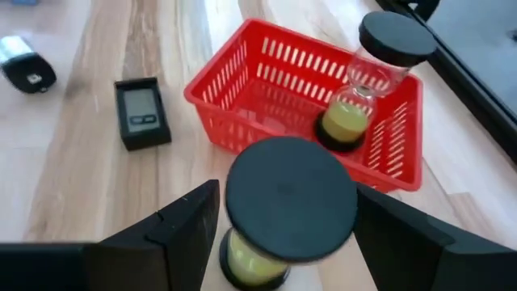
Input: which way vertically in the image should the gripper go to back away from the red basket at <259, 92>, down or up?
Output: down
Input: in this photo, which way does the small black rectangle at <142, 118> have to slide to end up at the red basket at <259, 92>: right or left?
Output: right
